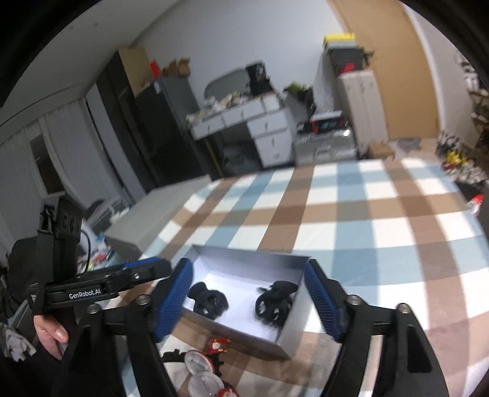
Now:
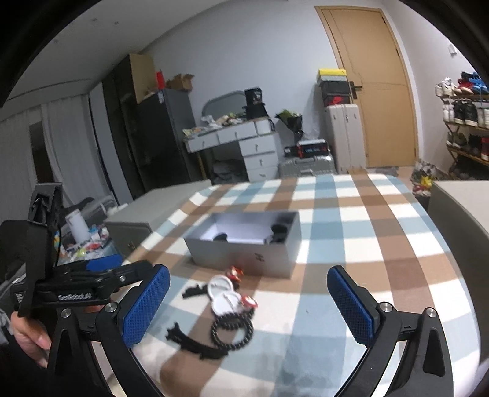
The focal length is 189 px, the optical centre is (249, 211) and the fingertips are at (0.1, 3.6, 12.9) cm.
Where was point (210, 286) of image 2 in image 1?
[187, 360]
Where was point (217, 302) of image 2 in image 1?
[193, 384]
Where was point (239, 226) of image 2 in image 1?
[230, 262]
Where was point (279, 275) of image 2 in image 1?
[277, 353]
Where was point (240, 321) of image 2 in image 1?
out of view
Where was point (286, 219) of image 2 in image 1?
[295, 260]
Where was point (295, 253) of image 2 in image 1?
[304, 317]
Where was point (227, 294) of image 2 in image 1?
[205, 377]
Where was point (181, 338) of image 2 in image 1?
out of view
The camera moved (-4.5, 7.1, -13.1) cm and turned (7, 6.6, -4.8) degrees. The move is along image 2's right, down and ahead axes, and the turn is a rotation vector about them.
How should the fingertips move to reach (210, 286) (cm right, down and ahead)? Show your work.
Same point in image 1: (187, 360)
Lens distortion: too large to triangulate
Estimated depth ~ 25.8 cm
Right of the camera ~ -5.7 cm
Down from the camera ~ 11.0 cm
From the fingertips = (right, down, depth) - fingertips = (-5.7, 11.0, 25.8) - (0.1, 3.6, 12.9) = (-5.8, 7.4, 12.9) cm
Would the fingertips close on that exact spot? no
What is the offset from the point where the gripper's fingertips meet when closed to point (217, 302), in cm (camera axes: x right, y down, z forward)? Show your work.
Same point in image 1: (193, 384)
Lens distortion: too large to triangulate
Estimated depth ~ 23.1 cm
Right of the camera ~ -4.4 cm
Down from the camera ~ 12.3 cm
From the fingertips = (right, down, depth) - fingertips = (-4.4, 12.3, 23.1) - (0.1, 3.6, 12.9) = (-4.5, 8.7, 10.2) cm
Would the fingertips close on that exact spot? no
